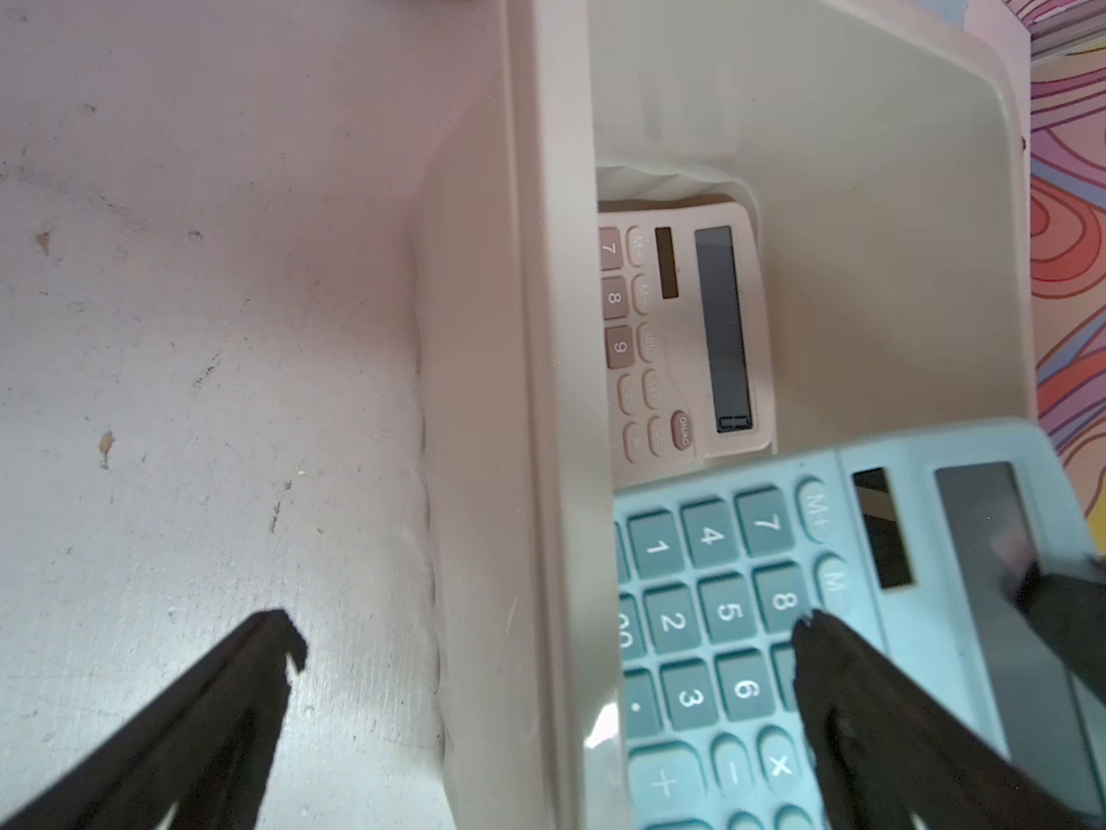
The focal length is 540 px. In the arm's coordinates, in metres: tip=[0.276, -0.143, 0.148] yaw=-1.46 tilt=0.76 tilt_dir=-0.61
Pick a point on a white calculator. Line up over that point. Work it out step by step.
White calculator: pixel (682, 290)
Spot straight below the gripper: (354, 502)
Error right in the image ~ 0.140 m
Error up in the image ~ 0.085 m
Image right, in the arm's axes = (cos(yaw), sin(yaw)) = (cos(-1.46), sin(-1.46)) = (0.111, -0.994)
Image up, in the arm's axes = (-sin(yaw), cos(yaw)) = (0.994, 0.111)
Move = error right * image right + error up * image up = 0.140 * (0.111, -0.994) + 0.085 * (0.994, 0.111) = (0.100, -0.130) m
New position = tip + move = (0.276, -0.143) + (0.100, -0.130) = (0.376, -0.273) m
Distance to move = sqrt(0.100**2 + (-0.130)**2) = 0.164 m
Lined up before moving (within 0.02 m)? 0.164 >= 0.02, so no
